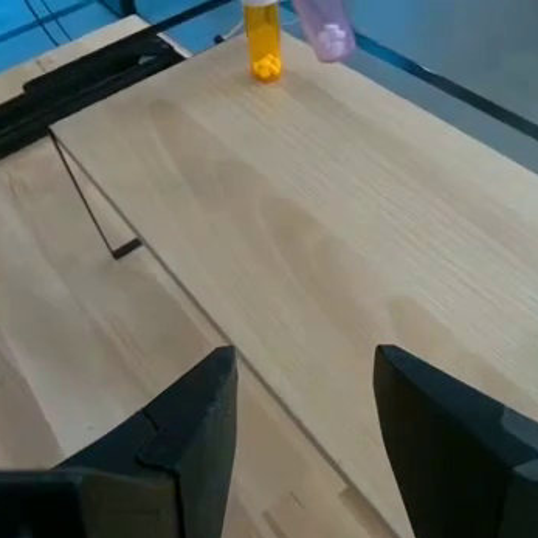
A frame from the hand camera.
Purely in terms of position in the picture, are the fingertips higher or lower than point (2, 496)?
higher

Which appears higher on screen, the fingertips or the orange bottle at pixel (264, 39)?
the orange bottle at pixel (264, 39)

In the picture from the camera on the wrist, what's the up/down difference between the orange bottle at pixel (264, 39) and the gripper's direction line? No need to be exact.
up 9cm

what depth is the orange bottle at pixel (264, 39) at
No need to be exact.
~34cm

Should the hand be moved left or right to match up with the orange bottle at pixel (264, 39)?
left

